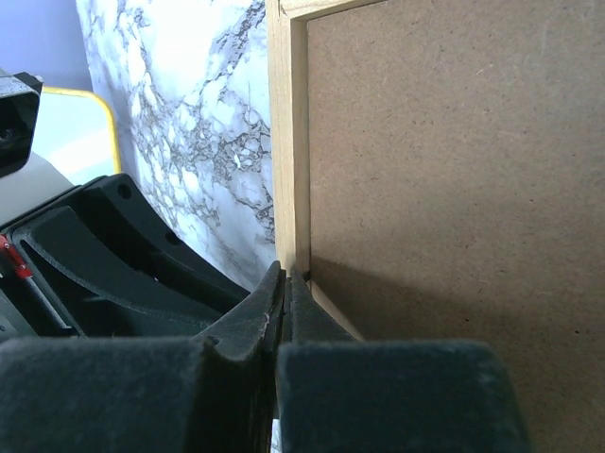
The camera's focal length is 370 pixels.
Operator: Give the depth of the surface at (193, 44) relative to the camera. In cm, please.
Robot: About 22.0 centimeters.
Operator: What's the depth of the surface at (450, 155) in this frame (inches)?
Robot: About 3.6 inches.
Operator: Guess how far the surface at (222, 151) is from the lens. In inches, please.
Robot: About 8.6 inches.
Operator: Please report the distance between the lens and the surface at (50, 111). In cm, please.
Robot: About 37.0 centimeters.
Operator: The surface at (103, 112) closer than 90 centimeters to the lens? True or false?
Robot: True.
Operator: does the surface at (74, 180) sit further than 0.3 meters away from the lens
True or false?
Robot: True.
